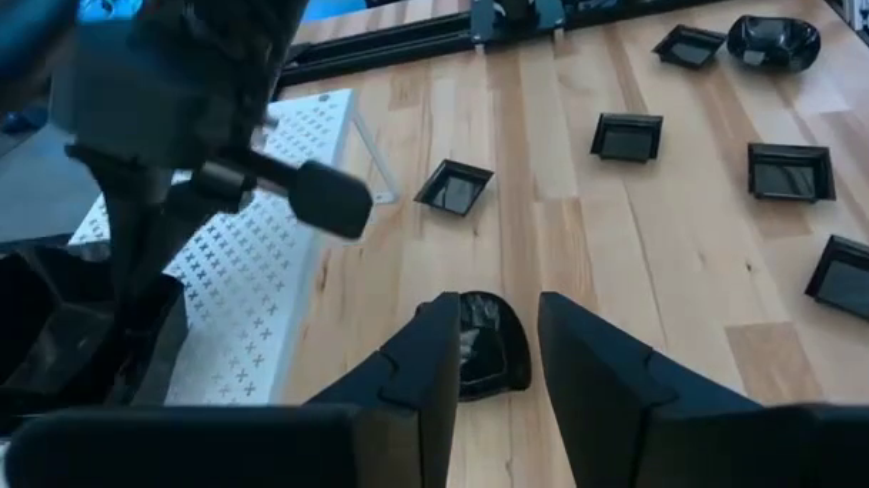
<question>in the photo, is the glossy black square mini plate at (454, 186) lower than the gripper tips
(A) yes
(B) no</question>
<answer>B</answer>
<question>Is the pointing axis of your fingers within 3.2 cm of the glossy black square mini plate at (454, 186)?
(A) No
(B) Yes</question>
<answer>A</answer>
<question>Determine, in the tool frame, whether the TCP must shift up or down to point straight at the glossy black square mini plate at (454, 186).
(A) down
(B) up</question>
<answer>A</answer>
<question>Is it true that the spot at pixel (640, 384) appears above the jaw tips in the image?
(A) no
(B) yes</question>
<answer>A</answer>
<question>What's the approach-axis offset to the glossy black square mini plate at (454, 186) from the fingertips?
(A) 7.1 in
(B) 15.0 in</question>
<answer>B</answer>
